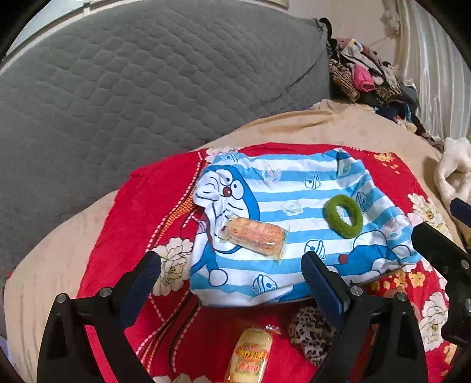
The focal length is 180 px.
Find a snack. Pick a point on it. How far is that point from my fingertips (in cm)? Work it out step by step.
Where the fingertips would meet: pixel (232, 248), depth ≈ 13.1 cm
Snack: pixel (265, 238), depth ≈ 24.0 cm
Ahead = object depth - fingertip depth = 24.0 - 13.1 = 10.9 cm
Right of the fingertips ≈ 4.5 cm
Down from the fingertips ≈ 1.6 cm
Distance = √(ahead² + right² + down²) = √(10.9² + 4.5² + 1.6²) = 11.9 cm
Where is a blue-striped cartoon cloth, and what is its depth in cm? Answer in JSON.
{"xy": [285, 190], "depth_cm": 33.7}
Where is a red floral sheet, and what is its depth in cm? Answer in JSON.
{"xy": [184, 342], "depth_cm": 17.6}
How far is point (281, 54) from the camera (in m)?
0.598
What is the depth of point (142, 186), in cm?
37.3
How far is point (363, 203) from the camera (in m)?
0.272
